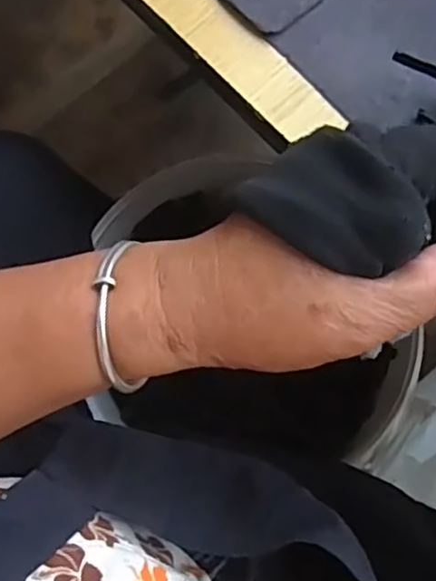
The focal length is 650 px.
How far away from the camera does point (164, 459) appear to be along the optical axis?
1.047ft

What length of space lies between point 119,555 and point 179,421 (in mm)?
331

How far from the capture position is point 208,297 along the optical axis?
0.224m

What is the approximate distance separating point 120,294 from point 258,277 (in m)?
0.054

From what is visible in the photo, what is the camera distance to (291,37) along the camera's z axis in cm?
34.5

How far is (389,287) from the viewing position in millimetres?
222

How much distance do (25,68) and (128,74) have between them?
16.1 centimetres

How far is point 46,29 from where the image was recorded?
29.45 inches

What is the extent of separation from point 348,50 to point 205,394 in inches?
13.11

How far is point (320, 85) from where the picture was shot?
1.115 feet

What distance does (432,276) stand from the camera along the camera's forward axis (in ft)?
0.741

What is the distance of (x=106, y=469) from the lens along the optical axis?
0.952ft

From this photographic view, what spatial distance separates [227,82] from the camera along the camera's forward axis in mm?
344

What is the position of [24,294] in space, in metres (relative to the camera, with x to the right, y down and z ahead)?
(-0.075, 0.001, 0.251)

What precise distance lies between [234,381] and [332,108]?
0.299m

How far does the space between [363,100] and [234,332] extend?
0.174 meters

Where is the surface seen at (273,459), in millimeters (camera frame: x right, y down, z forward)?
(46, 140, 546)

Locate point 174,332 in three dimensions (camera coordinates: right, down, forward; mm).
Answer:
(-15, 15, 230)
